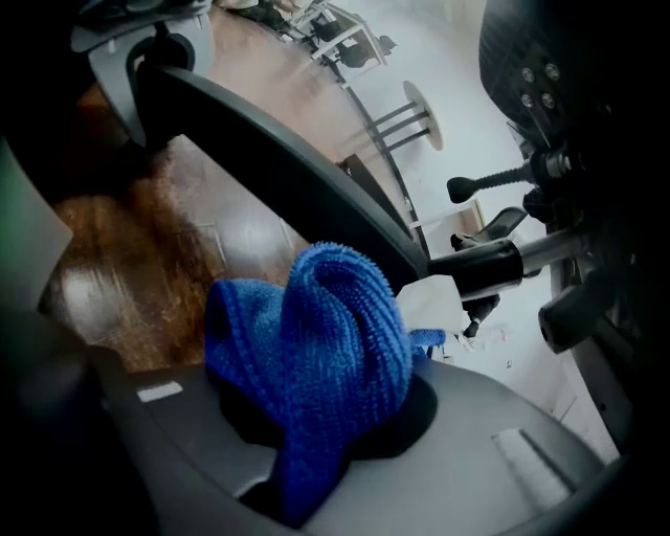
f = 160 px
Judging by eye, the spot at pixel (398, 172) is eighty-two inches from the camera.
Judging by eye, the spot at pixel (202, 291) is five inches from the camera.
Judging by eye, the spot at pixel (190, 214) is five inches from the camera.
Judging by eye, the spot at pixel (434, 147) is sixty-five inches from the camera.
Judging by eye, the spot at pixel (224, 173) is seven inches from the camera.
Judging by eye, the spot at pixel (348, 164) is thirteen inches from the camera.
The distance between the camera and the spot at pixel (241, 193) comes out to eight inches.
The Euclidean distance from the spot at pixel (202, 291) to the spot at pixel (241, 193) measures five inches.
